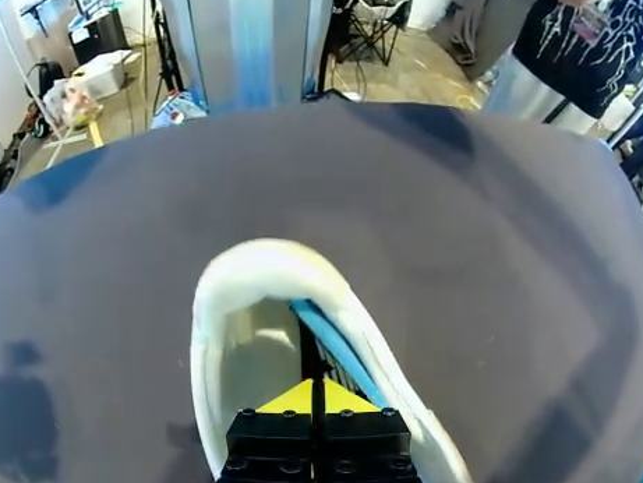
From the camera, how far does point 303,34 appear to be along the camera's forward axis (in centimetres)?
50.7

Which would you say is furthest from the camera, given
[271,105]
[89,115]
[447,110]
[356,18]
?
[356,18]

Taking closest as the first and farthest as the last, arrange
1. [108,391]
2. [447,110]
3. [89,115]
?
[108,391], [447,110], [89,115]

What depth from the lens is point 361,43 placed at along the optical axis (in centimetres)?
182.8

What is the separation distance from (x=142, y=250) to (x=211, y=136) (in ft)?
0.439

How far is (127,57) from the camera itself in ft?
5.793

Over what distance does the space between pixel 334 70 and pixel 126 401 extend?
1975 millimetres

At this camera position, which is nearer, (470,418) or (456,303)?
(470,418)

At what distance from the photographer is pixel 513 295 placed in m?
0.224

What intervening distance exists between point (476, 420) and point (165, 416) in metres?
0.229

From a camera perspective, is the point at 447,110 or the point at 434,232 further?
the point at 447,110

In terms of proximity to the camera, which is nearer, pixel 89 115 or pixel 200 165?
pixel 200 165

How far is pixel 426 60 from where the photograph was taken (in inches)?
77.82

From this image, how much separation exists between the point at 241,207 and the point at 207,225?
32mm

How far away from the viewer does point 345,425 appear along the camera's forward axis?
6.8 cm

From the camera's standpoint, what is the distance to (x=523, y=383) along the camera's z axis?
187 millimetres

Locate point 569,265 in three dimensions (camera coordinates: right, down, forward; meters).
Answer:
(0.284, 0.020, 0.248)

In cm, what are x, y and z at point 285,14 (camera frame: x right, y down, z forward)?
(-6.6, -42.6, 42.8)

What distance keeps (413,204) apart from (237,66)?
0.462 meters

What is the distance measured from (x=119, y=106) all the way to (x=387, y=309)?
2.071 meters

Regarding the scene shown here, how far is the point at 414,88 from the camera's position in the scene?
1705mm

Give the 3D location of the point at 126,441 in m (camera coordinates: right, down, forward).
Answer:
(-0.142, 0.140, 0.140)

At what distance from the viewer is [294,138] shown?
278mm
